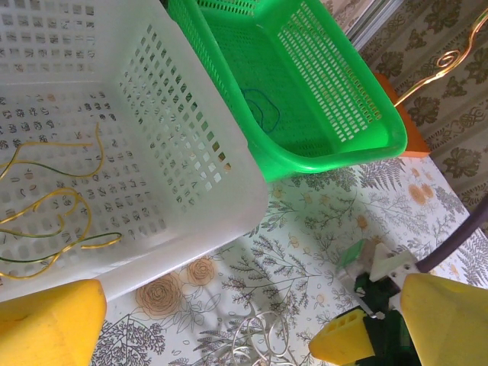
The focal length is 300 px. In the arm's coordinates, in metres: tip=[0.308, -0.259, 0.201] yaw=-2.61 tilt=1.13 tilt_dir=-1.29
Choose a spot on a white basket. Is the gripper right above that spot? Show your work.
White basket: at (191, 152)
Where the gripper would land: (143, 350)
Gap right in the image ≈ 0.001 m
Gap up in the image ≈ 0.146 m
Image right, in the arm's axes = (cos(yaw), sin(yaw)) = (cos(-2.61), sin(-2.61)) = (-0.862, -0.507)
Image up, in the arm's axes = (-sin(yaw), cos(yaw)) = (0.507, -0.862)
Move = gap right * image right + gap up * image up = 0.001 * (-0.862, -0.507) + 0.146 * (0.507, -0.862) = (0.073, -0.126) m
Target = tip + move = (0.308, -0.259) + (0.073, -0.126) = (0.381, -0.385) m
Length of the move = sqrt(0.073^2 + (-0.126)^2) = 0.146 m
Lined up (within 0.02 m)? 0.146 >= 0.02, so no
